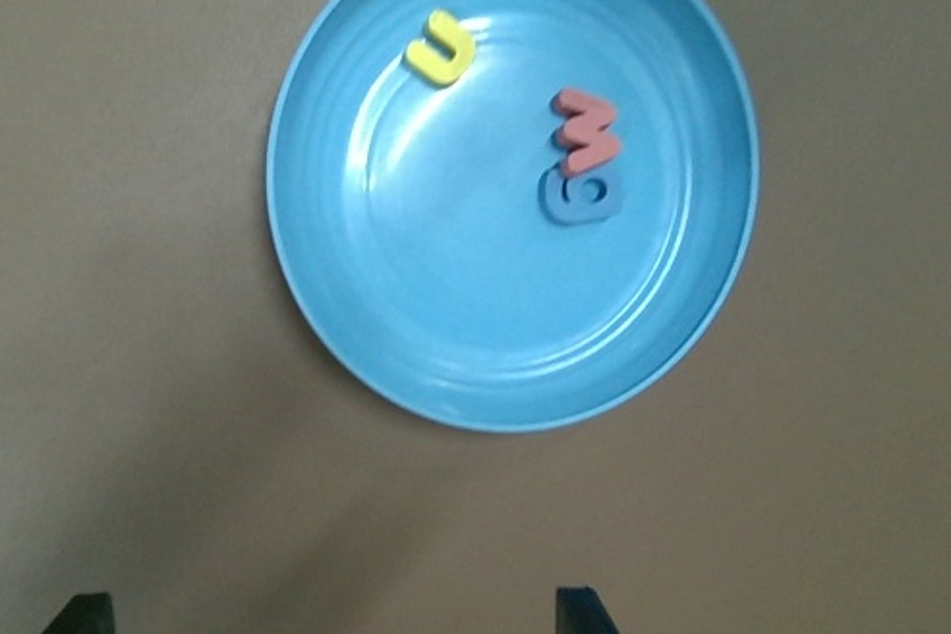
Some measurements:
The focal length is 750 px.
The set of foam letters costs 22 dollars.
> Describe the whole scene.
A round blue plate sits on a plain brown surface, partly cut off by the top of the photo. On it are three small letter- or number-shaped pieces: a yellow one, a pinkish red one and a blue one. Two dark gripper tips show at the bottom edge.
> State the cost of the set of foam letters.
22 dollars
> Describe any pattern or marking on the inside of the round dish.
The inside of the dish has smooth concentric circular ridges.
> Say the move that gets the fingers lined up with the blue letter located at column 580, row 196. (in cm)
right by 9.4 and up by 9.7
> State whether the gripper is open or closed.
The gripper is open, with its two dark tips well apart.
